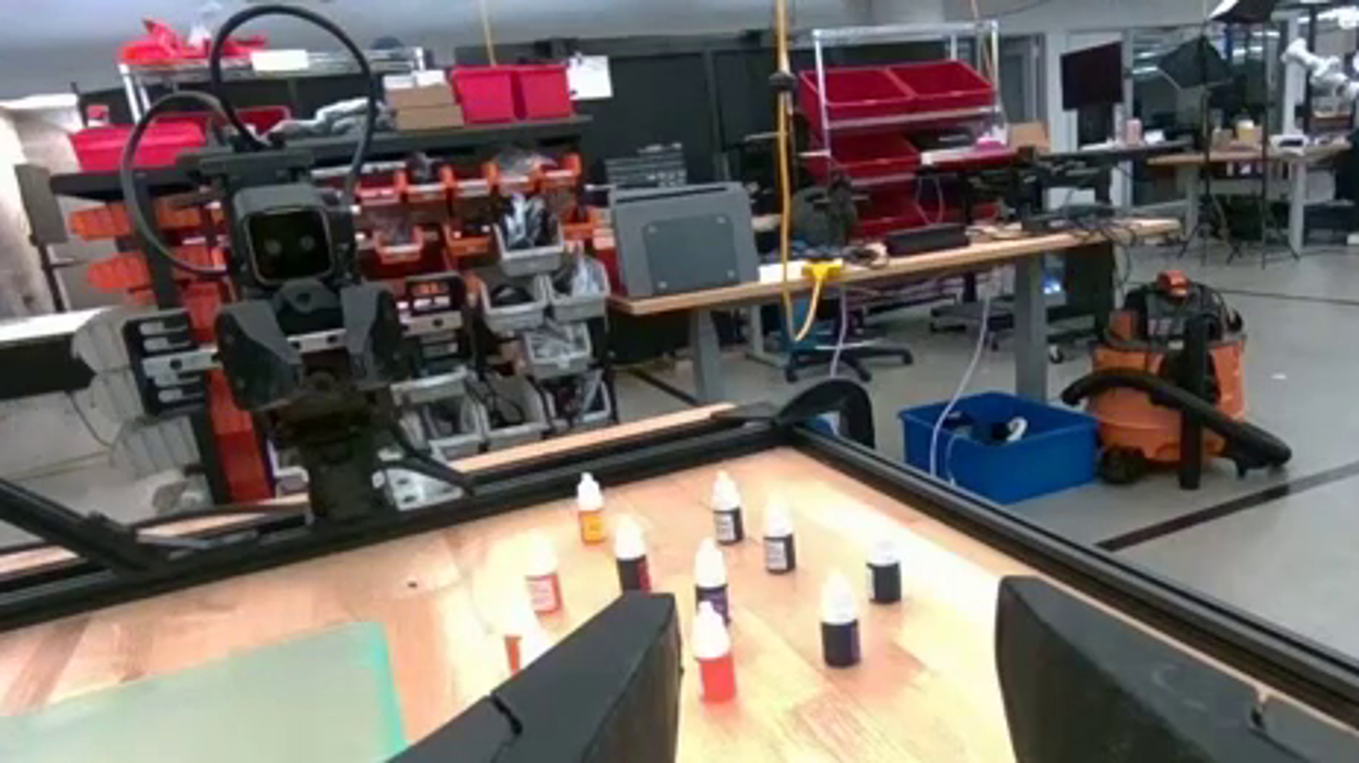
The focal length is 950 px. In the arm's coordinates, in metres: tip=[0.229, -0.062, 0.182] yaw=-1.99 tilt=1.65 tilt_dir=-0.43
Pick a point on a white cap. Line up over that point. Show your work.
White cap: pixel (708, 641)
Where the gripper would land: below the image
Error right in the image ≈ -0.049 m
Error up in the image ≈ 0.309 m
Image right, in the arm's axes = (cos(yaw), sin(yaw)) = (cos(-1.99), sin(-1.99)) = (-0.407, -0.913)
Image up, in the arm's axes = (-sin(yaw), cos(yaw)) = (0.913, -0.407)
Move = error right * image right + error up * image up = -0.049 * (-0.407, -0.913) + 0.309 * (0.913, -0.407) = (0.302, -0.081) m
Target = tip + move = (0.229, -0.062) + (0.302, -0.081) = (0.531, -0.143) m
Length of the move = sqrt(0.302^2 + (-0.081)^2) = 0.313 m
Lined up already (within 0.02 m)? 0.313 >= 0.02, so no
